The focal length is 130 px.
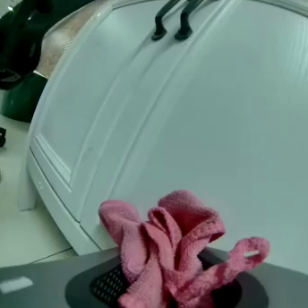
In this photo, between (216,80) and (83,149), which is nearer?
(216,80)

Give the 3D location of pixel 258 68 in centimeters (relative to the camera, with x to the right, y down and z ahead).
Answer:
(8.9, -8.0, 9.3)

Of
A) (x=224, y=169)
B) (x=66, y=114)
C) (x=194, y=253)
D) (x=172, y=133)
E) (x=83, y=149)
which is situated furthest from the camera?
(x=66, y=114)

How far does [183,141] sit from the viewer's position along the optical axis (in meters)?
0.112

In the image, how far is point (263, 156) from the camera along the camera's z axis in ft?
0.266

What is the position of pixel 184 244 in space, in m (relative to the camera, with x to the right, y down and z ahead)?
(0.019, 0.058, 0.073)

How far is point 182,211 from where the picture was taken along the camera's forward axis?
0.093 meters

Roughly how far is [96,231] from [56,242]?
287mm

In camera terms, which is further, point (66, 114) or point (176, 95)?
point (66, 114)

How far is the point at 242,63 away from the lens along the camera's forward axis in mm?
100

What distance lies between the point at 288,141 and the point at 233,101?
0.175 ft

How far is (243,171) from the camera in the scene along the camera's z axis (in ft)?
0.283

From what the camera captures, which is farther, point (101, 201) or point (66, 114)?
point (66, 114)

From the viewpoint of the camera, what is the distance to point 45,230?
297 mm

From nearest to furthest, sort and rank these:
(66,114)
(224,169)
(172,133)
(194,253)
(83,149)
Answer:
(194,253)
(224,169)
(172,133)
(83,149)
(66,114)

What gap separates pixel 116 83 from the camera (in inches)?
6.42

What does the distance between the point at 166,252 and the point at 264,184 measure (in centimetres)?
8.4

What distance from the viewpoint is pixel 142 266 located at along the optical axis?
66 millimetres

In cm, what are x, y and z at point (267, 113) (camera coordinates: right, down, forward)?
(8.6, -3.5, 8.5)

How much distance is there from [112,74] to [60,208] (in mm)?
206

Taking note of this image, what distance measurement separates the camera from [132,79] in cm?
15.1

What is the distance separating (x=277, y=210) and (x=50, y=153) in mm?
319

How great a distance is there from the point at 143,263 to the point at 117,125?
0.130 m
